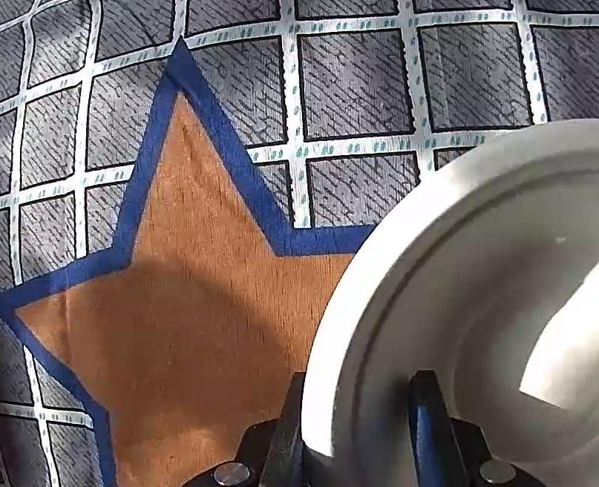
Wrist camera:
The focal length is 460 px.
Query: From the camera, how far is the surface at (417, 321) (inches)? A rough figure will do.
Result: Looks like 4 inches.
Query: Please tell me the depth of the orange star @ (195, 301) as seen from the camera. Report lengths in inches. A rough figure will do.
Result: I'd say 5 inches.
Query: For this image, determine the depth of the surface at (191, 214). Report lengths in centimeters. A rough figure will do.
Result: Estimated at 14 centimeters.
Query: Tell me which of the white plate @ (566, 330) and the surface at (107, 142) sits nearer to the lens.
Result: It looks like the white plate @ (566, 330) is nearer.
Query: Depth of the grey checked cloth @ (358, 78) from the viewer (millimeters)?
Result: Close to 133 millimeters.
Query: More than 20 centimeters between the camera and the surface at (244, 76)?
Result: no
